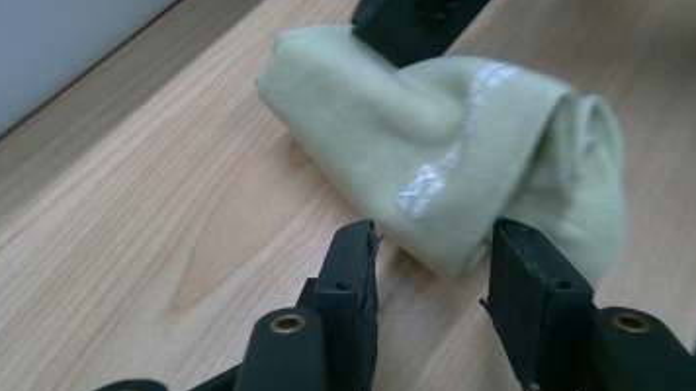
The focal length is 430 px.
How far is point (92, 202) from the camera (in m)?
0.13
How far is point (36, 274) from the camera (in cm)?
12.3
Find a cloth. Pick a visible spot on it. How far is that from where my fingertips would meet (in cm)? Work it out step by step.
Where the fingertips would meet: at (427, 258), depth ≈ 11.4 cm
Cloth: at (456, 141), depth ≈ 10.7 cm
Forward = object depth - fingertip depth = 10.7 - 11.4 = -0.7 cm
Right of the fingertips ≈ 0.7 cm
Down from the fingertips ≈ -3.0 cm
Straight-line distance = √(forward² + right² + down²) = √((-0.7)² + 0.7² + (-3.0)²) = 3.2 cm
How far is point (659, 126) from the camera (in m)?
0.15
